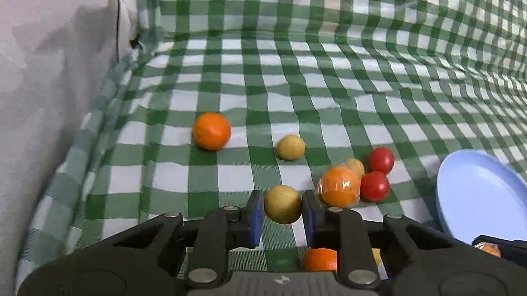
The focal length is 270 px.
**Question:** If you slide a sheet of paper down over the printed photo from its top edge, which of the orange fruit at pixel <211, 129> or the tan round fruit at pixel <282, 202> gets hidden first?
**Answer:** the orange fruit

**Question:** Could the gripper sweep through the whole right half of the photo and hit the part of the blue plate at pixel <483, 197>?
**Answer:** yes

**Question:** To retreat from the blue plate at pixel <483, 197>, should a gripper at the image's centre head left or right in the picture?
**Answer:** left

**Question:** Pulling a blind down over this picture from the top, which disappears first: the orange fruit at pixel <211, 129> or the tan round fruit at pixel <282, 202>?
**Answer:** the orange fruit

